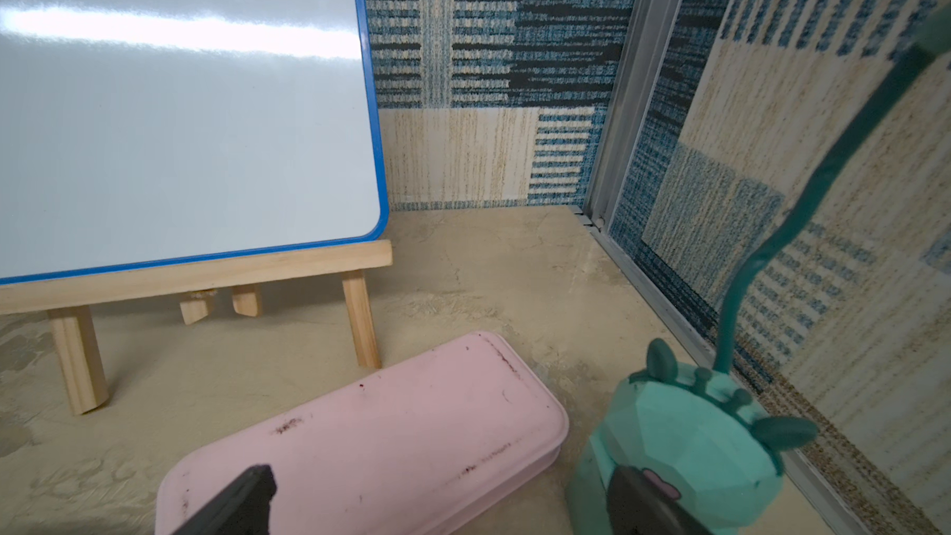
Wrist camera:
**Estimate how far the pink case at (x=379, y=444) sits to the left or right of the gripper tips. (Unit: millimetres)**
left: 33 mm

**Estimate how far the teal figure lamp sits to the left or right of the gripper tips. (Unit: millimetres)**
right: 86 mm

**Estimate how far the easel sits to the left or right of the gripper tips. (Unit: millimetres)**
left: 160 mm

**What distance along the pointing axis separates the jaws from the easel? (Unit: millimetres)**
approx. 143 mm

